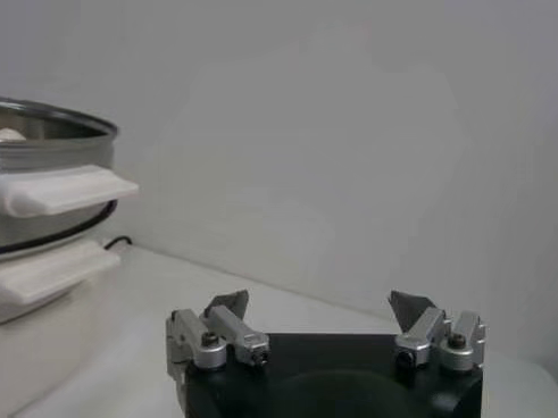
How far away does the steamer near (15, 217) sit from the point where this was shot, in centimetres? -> 25.3 centimetres
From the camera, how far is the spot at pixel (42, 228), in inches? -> 10.8 inches
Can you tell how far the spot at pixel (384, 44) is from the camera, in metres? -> 0.465 metres
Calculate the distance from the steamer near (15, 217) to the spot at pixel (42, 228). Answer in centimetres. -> 2.2 centimetres
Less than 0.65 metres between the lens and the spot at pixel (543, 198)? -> yes
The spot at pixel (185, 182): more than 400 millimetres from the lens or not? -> yes
